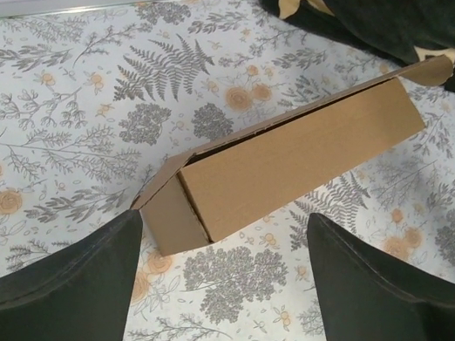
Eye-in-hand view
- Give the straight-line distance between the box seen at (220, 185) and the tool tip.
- It measures 5.2 in.
